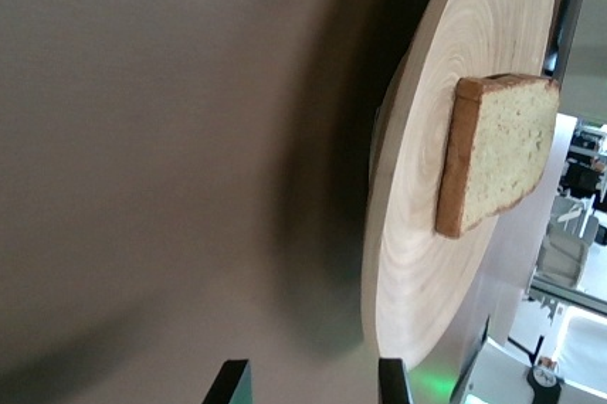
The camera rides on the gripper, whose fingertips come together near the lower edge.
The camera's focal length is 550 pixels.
<question>left or right of the gripper, the plate at <460, 48>? Reply in plain English.</question>
<answer>Right for the plate at <460, 48>.</answer>
<question>How far forward of the tool tip is the plate at <460, 48>, along the tool axis? Reply in plain English.</question>
<answer>Looks like 134 millimetres.</answer>
